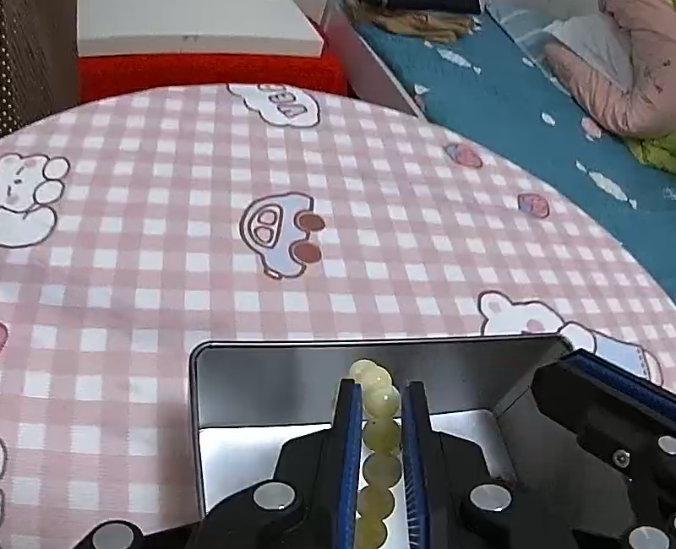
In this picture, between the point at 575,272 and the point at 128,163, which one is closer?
the point at 128,163

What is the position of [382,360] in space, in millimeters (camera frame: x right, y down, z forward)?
(15, 30, 180)

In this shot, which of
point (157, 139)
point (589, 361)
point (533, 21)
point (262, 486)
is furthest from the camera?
point (533, 21)

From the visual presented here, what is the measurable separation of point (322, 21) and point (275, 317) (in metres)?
1.418

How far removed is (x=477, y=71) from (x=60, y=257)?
1.226m

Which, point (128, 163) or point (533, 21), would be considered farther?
point (533, 21)

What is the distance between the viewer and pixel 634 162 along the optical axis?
3.849 feet

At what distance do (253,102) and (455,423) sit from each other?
0.266 metres

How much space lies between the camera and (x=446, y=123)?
3.298 feet

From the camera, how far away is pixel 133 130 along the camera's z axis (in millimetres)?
316

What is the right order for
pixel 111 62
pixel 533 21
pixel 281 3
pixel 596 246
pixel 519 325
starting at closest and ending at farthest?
pixel 519 325
pixel 596 246
pixel 111 62
pixel 281 3
pixel 533 21

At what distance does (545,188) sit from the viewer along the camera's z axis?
39.4 centimetres

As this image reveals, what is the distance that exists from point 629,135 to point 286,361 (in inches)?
52.92

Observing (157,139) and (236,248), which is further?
(157,139)

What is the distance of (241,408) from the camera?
19.1 cm

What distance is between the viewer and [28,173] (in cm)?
26.9

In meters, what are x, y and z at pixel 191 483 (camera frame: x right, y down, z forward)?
(-0.059, 0.082, 0.188)

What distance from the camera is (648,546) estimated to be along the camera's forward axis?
0.060 meters

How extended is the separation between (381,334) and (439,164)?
17.0cm

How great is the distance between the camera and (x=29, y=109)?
652 mm

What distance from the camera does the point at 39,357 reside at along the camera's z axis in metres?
0.202

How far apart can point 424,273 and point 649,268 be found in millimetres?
797

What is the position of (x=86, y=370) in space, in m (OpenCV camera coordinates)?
(-0.110, 0.042, 0.206)
